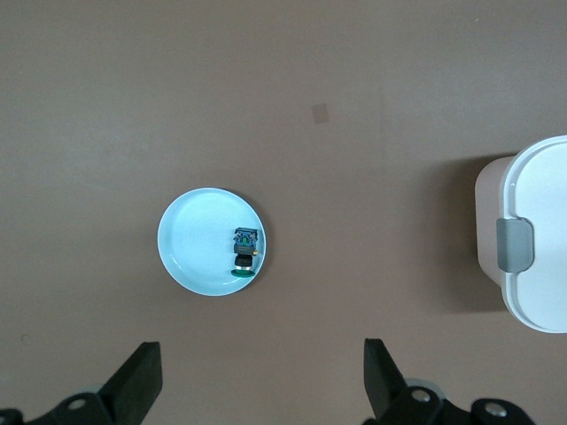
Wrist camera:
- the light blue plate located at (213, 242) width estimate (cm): 19
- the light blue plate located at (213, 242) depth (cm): 59
